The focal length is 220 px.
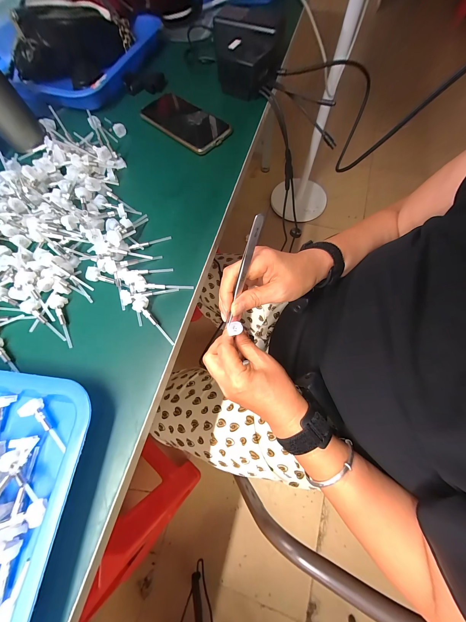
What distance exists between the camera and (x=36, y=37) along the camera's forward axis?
37.5cm

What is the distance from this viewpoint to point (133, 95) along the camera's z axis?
1.363 ft

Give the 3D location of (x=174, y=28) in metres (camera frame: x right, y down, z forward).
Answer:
(-0.122, -0.587, 0.461)

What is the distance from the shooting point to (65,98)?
1.268 feet

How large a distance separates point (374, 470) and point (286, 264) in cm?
24.6

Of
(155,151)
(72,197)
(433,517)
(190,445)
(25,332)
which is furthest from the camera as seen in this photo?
(190,445)

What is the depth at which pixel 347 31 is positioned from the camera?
67.1cm

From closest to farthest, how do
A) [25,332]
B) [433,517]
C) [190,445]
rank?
[433,517] → [25,332] → [190,445]

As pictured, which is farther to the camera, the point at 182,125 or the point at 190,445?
the point at 182,125

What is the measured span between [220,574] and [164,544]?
21.2cm

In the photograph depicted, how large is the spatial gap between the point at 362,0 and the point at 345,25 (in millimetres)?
64

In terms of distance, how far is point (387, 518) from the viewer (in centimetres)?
21.4

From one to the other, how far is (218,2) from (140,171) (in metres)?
0.410

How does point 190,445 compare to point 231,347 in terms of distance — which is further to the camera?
point 190,445

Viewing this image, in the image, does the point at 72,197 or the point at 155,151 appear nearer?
the point at 72,197

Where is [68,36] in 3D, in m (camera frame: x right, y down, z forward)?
(-0.280, -0.466, 0.377)

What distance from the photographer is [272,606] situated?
71.6 centimetres

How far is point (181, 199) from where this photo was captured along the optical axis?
334 millimetres

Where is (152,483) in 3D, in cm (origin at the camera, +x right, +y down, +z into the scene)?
(-23.6, 50.3, 64.7)

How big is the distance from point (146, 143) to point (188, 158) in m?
0.092

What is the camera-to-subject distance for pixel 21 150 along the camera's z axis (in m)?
0.384

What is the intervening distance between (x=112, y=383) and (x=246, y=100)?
1.633ft

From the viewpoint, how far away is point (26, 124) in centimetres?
36.9
